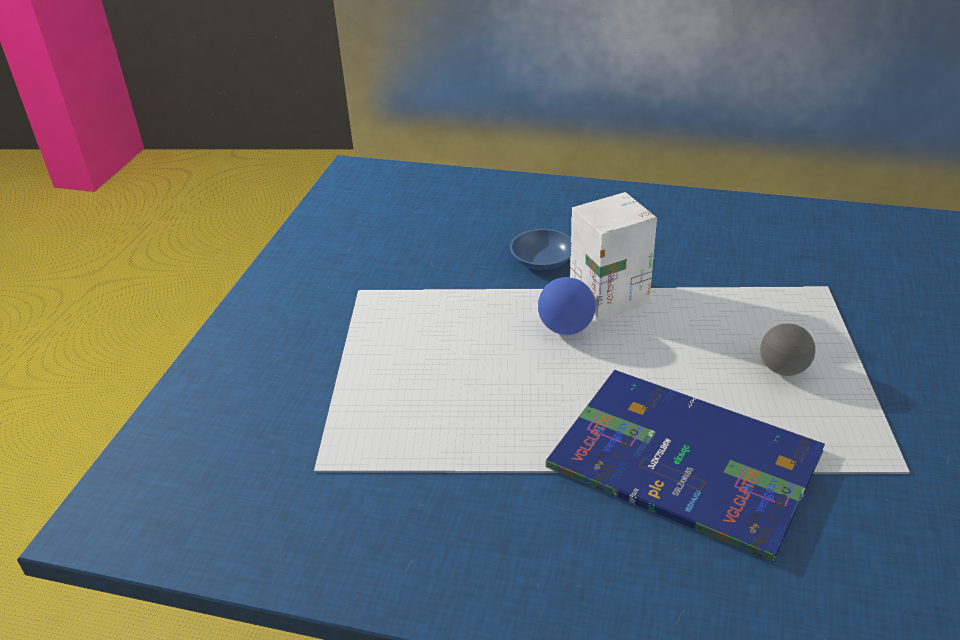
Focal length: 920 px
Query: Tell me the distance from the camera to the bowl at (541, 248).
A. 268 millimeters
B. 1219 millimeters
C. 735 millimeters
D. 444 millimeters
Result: B. 1219 millimeters
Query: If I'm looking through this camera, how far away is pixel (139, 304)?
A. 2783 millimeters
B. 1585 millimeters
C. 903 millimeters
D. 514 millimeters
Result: A. 2783 millimeters
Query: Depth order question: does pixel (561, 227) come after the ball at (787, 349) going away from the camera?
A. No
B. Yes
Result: B. Yes
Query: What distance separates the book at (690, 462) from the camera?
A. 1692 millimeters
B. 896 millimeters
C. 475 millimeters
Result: B. 896 millimeters
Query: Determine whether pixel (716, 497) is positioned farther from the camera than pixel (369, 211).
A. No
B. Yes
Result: A. No
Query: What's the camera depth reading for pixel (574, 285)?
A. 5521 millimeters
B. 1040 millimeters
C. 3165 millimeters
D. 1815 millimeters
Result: B. 1040 millimeters
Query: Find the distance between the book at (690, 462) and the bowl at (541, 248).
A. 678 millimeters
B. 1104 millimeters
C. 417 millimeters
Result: C. 417 millimeters
